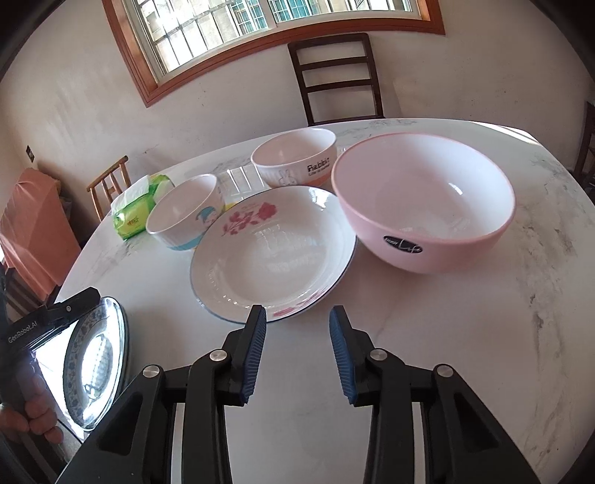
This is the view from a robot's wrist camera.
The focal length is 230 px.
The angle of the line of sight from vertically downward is 45 degrees.
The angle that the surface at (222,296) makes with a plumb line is 33 degrees.
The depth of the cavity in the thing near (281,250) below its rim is 2.9 centimetres.
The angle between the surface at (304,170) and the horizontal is 88 degrees.
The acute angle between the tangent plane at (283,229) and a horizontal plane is 6 degrees.
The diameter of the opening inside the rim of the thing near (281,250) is 15.9 centimetres.
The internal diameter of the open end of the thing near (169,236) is 10.7 centimetres.
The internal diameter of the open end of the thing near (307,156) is 10.8 centimetres.
